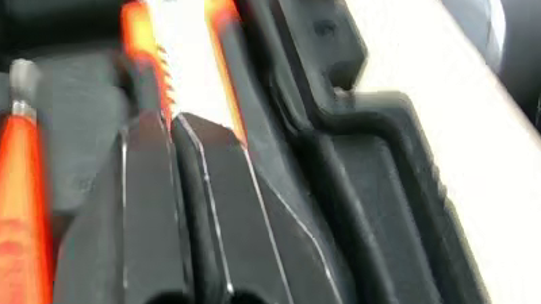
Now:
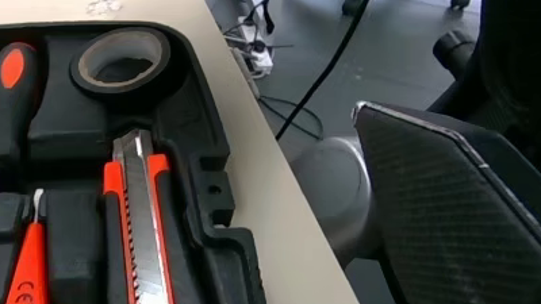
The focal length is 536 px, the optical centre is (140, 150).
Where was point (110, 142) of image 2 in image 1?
out of view
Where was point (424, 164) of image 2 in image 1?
on the gripper
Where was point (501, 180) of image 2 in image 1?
on the gripper
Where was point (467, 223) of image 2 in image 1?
on the gripper
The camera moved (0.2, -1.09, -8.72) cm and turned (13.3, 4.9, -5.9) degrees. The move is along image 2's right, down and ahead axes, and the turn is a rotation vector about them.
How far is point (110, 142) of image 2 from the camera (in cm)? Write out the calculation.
In image 1: out of view, so can't triangulate
Depth by eye ≈ 24.2 cm
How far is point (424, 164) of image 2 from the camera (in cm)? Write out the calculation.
In image 1: it moves with the camera, so can't triangulate
Depth by eye ≈ 7.8 cm
